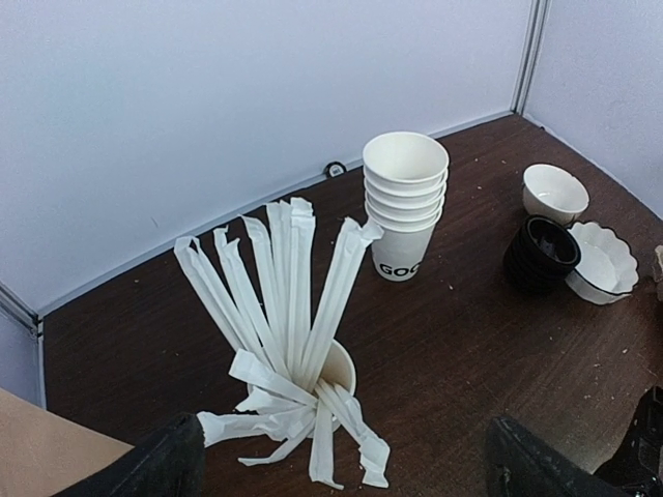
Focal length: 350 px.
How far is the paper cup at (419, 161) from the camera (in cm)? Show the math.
Physical size ~ 8.6 cm
Endpoints: (364, 161), (449, 161)
Size in the image = 449 - 364 = 85 px
Distance from the camera = focal length * physical size / size in the image = 350 * 8.6 / 85 = 35.4 cm
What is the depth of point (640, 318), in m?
0.383
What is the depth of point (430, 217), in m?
0.354
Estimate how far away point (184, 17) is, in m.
0.333
